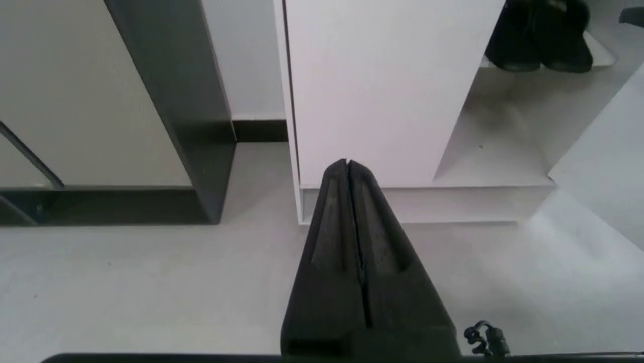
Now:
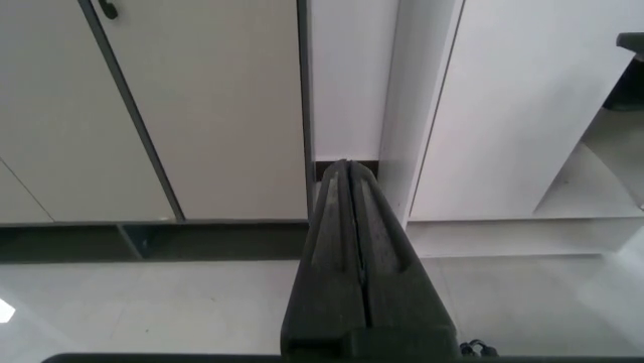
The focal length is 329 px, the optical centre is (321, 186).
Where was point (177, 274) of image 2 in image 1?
[76, 239]
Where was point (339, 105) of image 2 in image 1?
[243, 59]
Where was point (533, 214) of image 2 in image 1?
[434, 182]
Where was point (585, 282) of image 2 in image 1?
[492, 251]
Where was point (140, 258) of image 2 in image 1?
[33, 223]
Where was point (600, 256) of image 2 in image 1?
[515, 223]
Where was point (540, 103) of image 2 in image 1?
[409, 60]
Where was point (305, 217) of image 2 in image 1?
[190, 183]
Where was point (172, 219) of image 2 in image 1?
[49, 185]
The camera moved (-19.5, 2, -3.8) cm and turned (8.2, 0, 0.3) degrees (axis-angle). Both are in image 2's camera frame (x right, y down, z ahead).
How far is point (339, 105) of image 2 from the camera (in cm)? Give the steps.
Match in image 1: (243, 59)
Lens distortion: small
With the camera's turn undone = (243, 59) rotated by (-8.2, 0, -0.3) degrees = (246, 111)
Disparity in x = 246 - 339 = -93 px
Pixels from centre = 246 - 321 = -75 px
Depth = (focal length · move right - pixels from centre · move ahead) / disparity = (329 · (-19.5) - (-75) · (-3.8)) / (-93) = (-6415.5 - 285) / (-93) = -6700.5 / (-93) = 72.0 cm
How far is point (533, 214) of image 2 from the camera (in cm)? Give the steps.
Match in image 1: (434, 182)
Lens distortion: small
With the camera's turn undone = (434, 182) rotated by (-8.2, 0, -0.3) degrees = (435, 229)
Disparity in x = 435 - 533 = -98 px
Pixels from centre = 435 - 321 = 114 px
Depth = (focal length · move right - pixels from centre · move ahead) / disparity = (329 · (-19.5) - 114 · (-3.8)) / (-98) = (-6415.5 - (-433.2)) / (-98) = -5982.3 / (-98) = 61.0 cm
